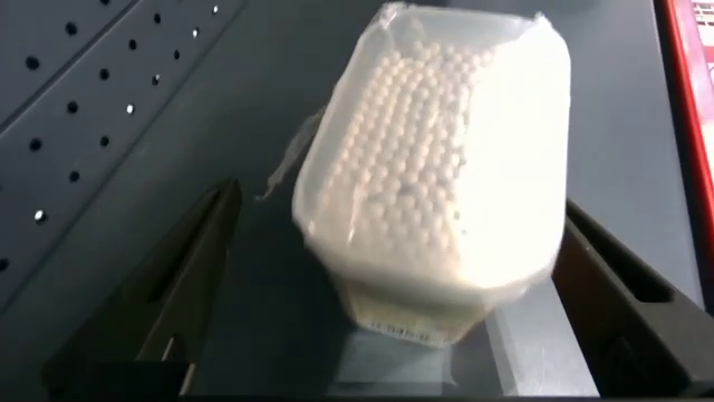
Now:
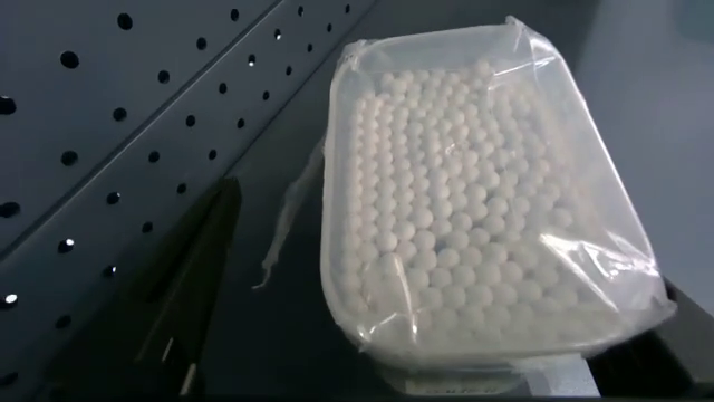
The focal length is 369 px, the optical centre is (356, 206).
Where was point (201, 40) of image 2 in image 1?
[71, 26]
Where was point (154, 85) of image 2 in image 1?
[23, 72]
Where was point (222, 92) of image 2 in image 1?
[106, 78]
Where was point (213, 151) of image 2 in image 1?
[106, 138]
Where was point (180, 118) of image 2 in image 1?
[61, 107]
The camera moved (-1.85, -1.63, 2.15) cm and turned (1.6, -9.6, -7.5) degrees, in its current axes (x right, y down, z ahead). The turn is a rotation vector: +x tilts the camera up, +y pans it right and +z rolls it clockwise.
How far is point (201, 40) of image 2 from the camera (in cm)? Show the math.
Match in image 1: (71, 26)
Lens distortion: small
Without the rotation = (71, 26) rotated by (-1.6, 9.6, 7.5) degrees = (183, 28)
Disparity in x = 183 - 201 = -18 px
Pixels from centre = 183 - 356 = -173 px
Depth = (focal length · move right - pixels from centre · move ahead) / disparity = (369 · (-1.85) - (-173) · 2.15) / (-18) = (-682.65 - (-371.95)) / (-18) = -310.7 / (-18) = 17.3 cm
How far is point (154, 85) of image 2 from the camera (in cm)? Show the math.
Match in image 1: (23, 72)
Lens distortion: small
Without the rotation = (23, 72) rotated by (-1.6, 9.6, 7.5) degrees = (140, 65)
Disparity in y = 65 - 85 = -20 px
Pixels from centre = 65 - 206 = -141 px
Depth = (focal length · move down - pixels from centre · move ahead) / disparity = (369 · (-1.63) - (-141) · 2.15) / (-20) = (-601.47 - (-303.15)) / (-20) = -298.32 / (-20) = 14.9 cm
